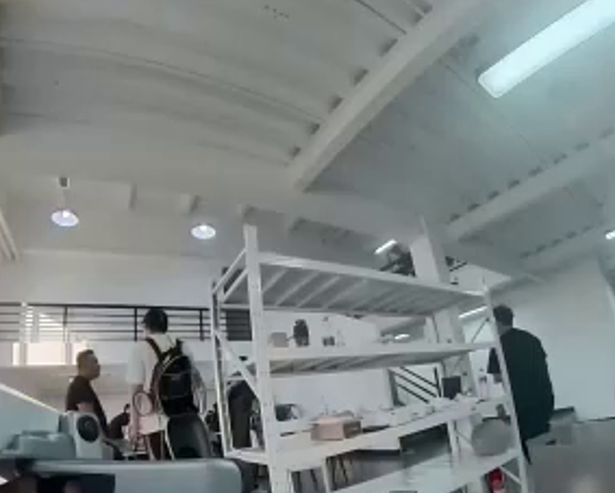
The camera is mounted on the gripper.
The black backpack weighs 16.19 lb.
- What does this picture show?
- It shows a bright indoor space with a white metal shelving unit in the middle and a few people around it.
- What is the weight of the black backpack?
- 16.19 lb
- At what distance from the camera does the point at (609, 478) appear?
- 0.40 meters, roughly.
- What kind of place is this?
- A large indoor workshop or office
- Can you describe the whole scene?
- A white shelving unit with a few small items, including a brown box, stands in a large room with a white beamed ceiling and hanging lamps. To the left, a person with a black backpack stands near another person in a dark top. On the right, someone in dark clothes is facing away from the camera.
